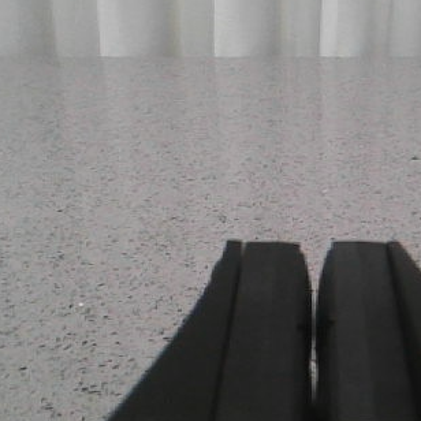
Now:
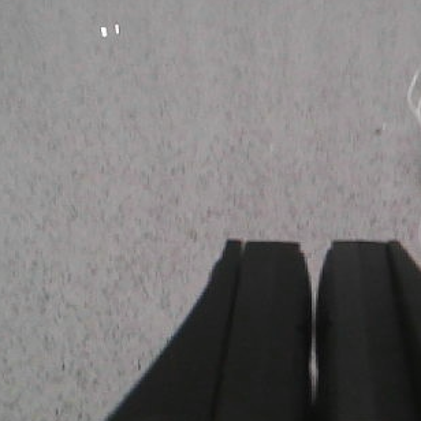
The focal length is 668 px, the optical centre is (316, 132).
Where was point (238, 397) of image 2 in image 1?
on the gripper
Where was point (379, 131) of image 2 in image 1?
[416, 158]
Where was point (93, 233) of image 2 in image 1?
[116, 216]
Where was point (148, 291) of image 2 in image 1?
[170, 255]
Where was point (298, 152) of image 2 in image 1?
[333, 168]
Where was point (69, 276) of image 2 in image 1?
[86, 244]
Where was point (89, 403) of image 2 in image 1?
[95, 334]
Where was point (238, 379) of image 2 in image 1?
on the gripper
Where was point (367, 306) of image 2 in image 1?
on the gripper
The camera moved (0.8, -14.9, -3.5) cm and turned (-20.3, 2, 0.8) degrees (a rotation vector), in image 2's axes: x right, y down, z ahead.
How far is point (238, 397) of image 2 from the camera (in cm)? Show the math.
Same point in image 1: it moves with the camera, so can't triangulate
Depth ~ 7.7 cm
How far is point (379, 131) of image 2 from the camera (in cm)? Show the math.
Same point in image 1: (416, 158)
Lens distortion: small
Corrected for the turn = (416, 158) rotated by (20.3, -2, -0.8) degrees = (395, -87)
Parallax in y = -87 - 131 = -218 px
Pixels from centre = -87 - 132 = -219 px
Depth = (focal length * move down - pixels from centre * move ahead) / parallax = (668 * (-14.9) - (-219) * (-3.5)) / (-218) = (-9953.2 - 766.5) / (-218) = -10719.7 / (-218) = 49.2 cm
